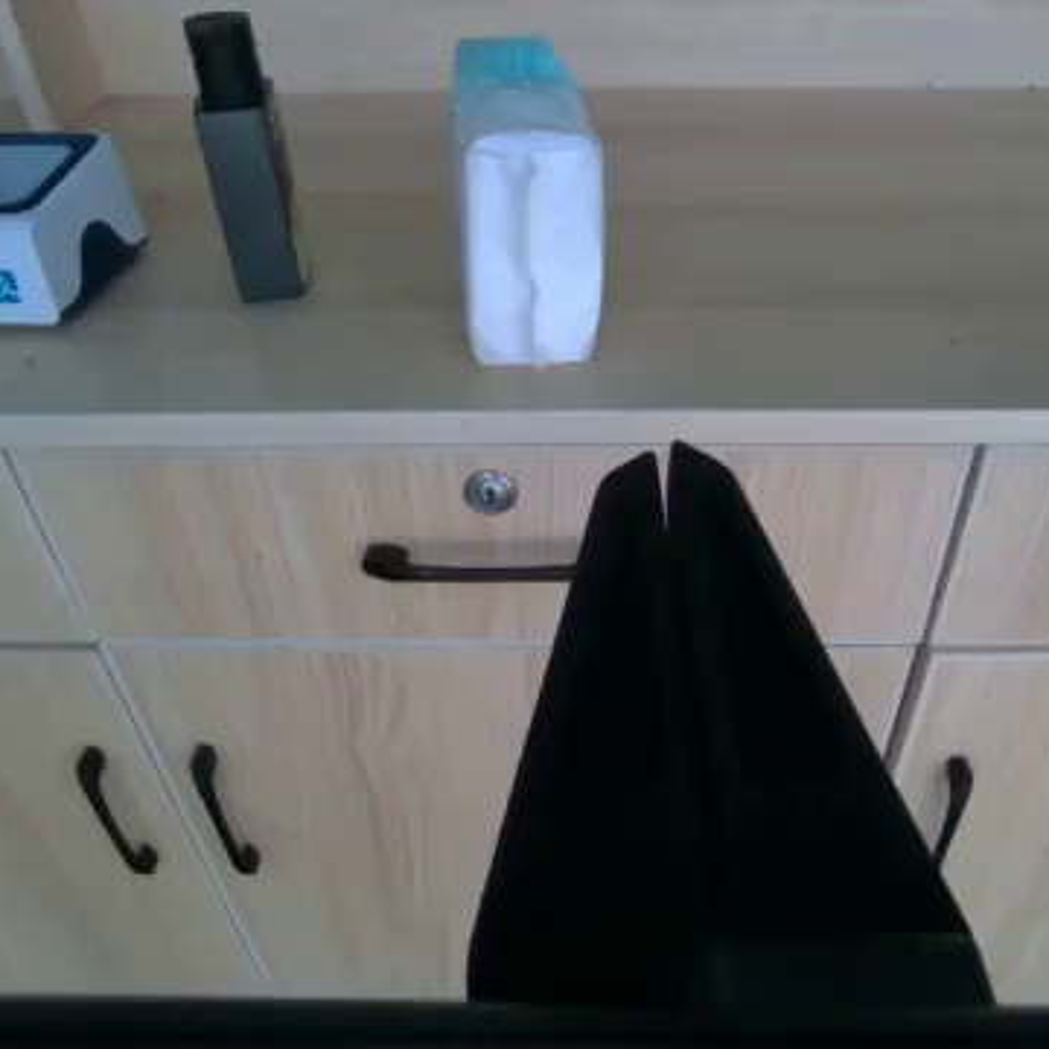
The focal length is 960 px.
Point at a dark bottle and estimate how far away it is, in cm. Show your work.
Pixel: (234, 112)
Edge pixels: (209, 165), (282, 148)
Size in pixels = √((282 - 209)² + (165 - 148)²) = 75 px
Actual size ≈ 3.3 cm
Distance from the camera = focal length × actual size / size in pixels = 960 × 3.3 / 75 = 42.2 cm
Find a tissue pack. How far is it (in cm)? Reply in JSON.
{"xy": [531, 190], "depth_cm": 35.1}
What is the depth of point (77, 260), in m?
0.451
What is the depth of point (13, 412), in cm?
38.8
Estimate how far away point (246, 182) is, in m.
0.425
